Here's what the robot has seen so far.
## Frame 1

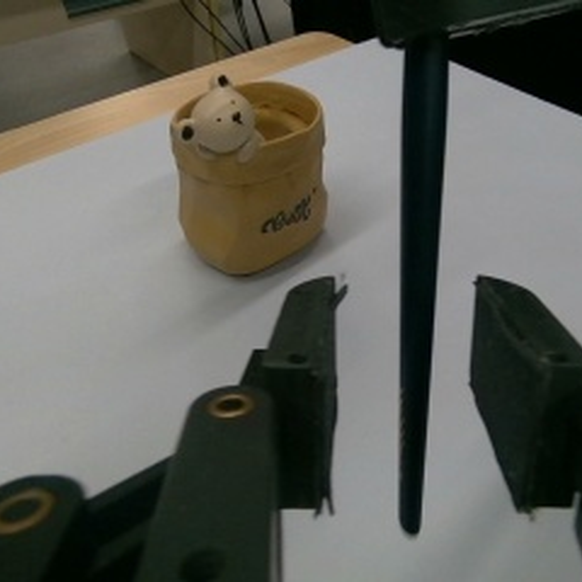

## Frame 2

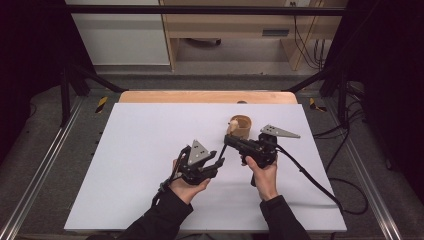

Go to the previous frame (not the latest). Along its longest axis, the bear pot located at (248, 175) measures 10.4 cm.
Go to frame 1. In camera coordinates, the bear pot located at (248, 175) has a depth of 24.8 cm.
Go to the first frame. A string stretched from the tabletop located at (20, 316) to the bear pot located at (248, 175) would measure 14.0 cm.
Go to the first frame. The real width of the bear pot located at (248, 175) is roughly 7.2 cm.
